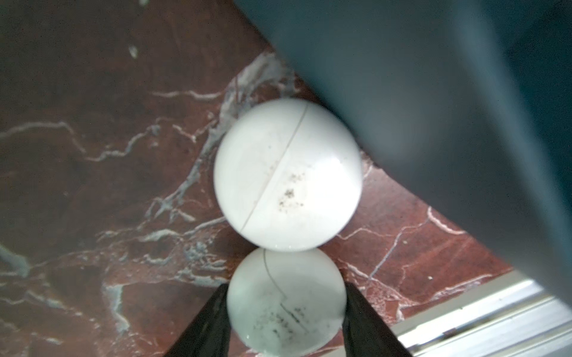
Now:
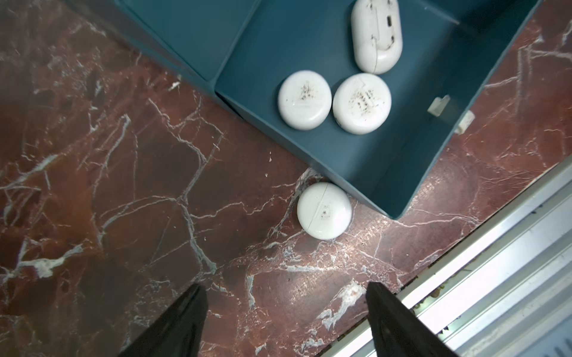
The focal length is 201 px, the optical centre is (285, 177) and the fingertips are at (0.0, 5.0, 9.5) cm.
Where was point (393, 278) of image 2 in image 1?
[392, 309]
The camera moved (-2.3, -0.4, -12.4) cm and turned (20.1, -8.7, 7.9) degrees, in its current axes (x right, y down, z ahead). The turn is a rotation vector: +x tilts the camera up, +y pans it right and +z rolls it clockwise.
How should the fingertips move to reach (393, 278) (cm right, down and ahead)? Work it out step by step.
Match in image 1: (392, 309)
Lens distortion: small
Corrected for the turn = (392, 309) rotated by (-20.1, 8.7, -7.9) degrees = (528, 450)
Shift in y = 450 - 278 = 172 px
Pixels from centre = 450 - 177 = 273 px
Depth = (focal length · move down - pixels from centre · move ahead) / shift = (201 · (-0.4) - 273 · (-12.4)) / 172 = (-80.4 - (-3385.2)) / 172 = 3304.8 / 172 = 19.2 cm
Right of the camera ≈ 10.4 cm
Down from the camera ≈ 9.1 cm
From the fingertips = (right, down, depth) - fingertips = (10.4, 9.1, 19.2) - (0.0, 5.0, 9.5) = (10.4, 4.1, 9.7) cm
Between the fingers? no
